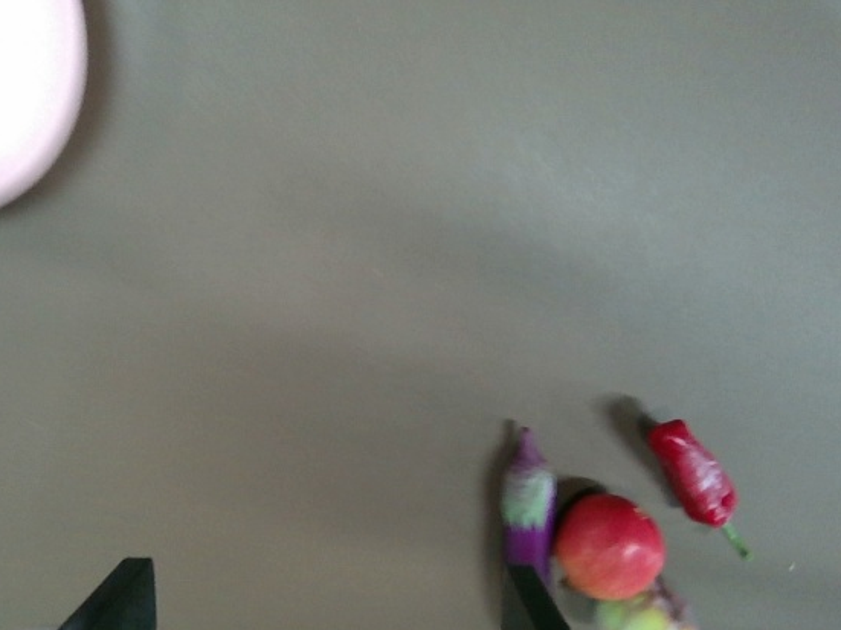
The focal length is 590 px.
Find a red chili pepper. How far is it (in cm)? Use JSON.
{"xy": [702, 484], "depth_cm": 44.5}
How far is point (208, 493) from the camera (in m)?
0.426
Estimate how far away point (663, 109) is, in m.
0.366
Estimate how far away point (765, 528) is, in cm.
53.3
